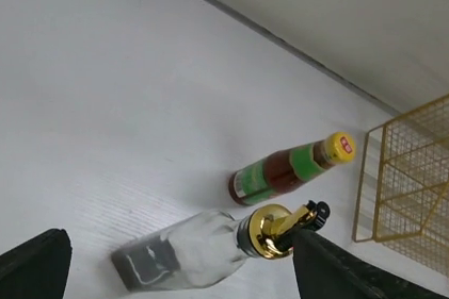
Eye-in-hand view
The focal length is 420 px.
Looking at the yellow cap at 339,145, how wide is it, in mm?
31 mm

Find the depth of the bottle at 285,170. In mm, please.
478 mm

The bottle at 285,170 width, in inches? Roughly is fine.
2 in

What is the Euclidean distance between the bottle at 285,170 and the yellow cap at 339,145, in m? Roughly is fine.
0.08 m

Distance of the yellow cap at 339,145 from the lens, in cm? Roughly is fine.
42 cm

